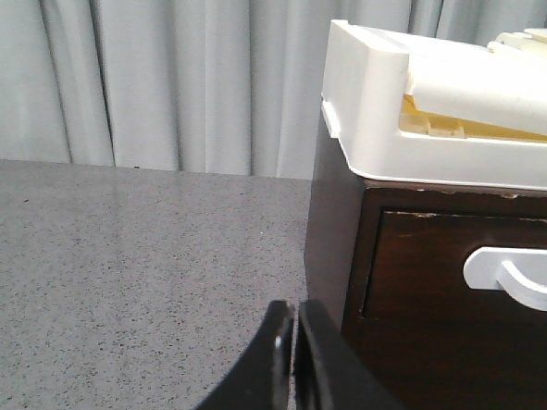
Looking down the gripper's axis, the fingertips are behind the white handle at (492, 268) by 15 cm.
Compared with the jaws, the white handle at (492, 268) is off to the right.
